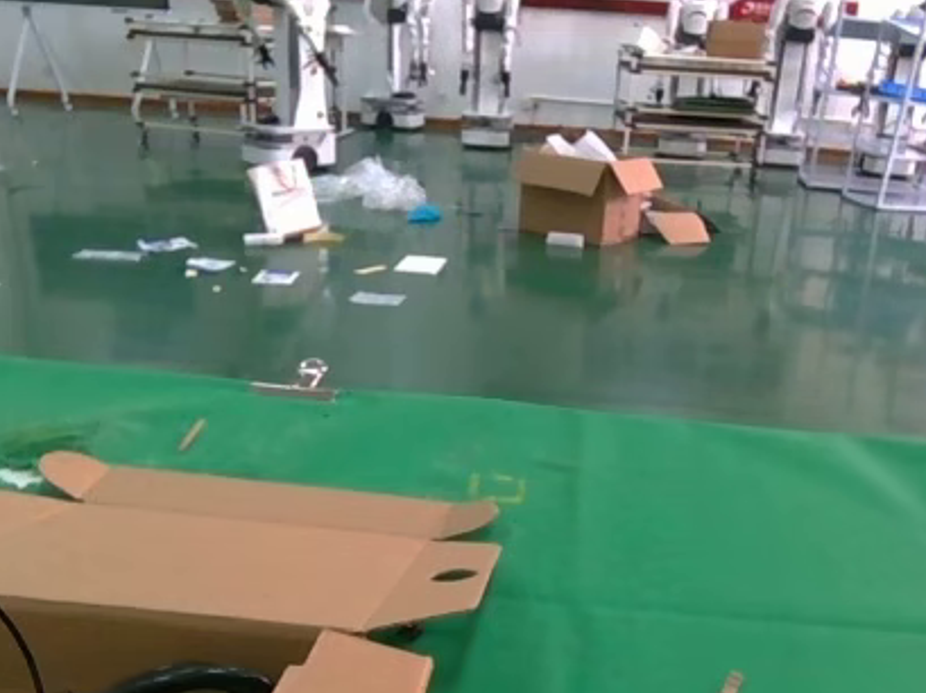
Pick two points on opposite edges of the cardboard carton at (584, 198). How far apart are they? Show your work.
Actual size ≈ 56.0 cm
Edge pixels: (521, 193), (640, 204)
Size in pixels = √((640 - 521)² + (204 - 193)²) = 120 px
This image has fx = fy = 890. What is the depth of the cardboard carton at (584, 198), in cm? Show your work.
Distance from the camera = focal length · actual size / size in pixels = 890 · 56.0 / 120 = 415.3 cm
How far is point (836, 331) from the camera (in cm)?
324.9
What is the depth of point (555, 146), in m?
4.167
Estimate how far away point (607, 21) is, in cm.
558.9
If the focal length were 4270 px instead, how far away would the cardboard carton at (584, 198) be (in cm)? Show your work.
Distance from the camera = focal length · actual size / size in pixels = 4270 · 56.0 / 120 = 1992.7 cm
